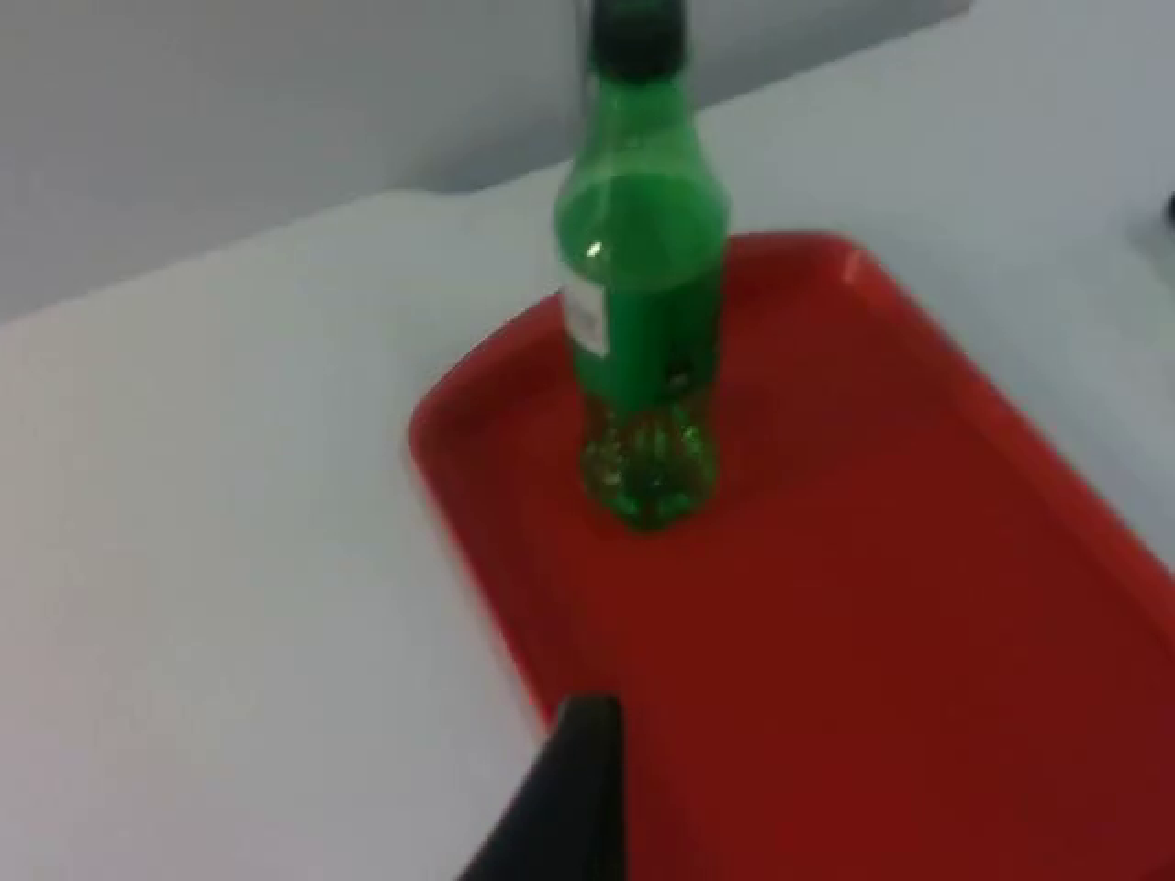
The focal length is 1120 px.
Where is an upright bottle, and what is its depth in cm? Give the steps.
Position in the image: (639, 312)
Edge pixels: (562, 264), (724, 264)
Size in pixels = 724 - 562 = 162 px
Actual size: about 5.6 cm
Distance = focal length * actual size / size in pixels = 1120 * 5.6 / 162 = 38.7 cm
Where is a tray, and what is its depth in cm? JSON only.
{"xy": [920, 645], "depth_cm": 47.1}
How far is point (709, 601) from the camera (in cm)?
48.9
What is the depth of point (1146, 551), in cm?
47.9
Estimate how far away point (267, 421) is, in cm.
56.5
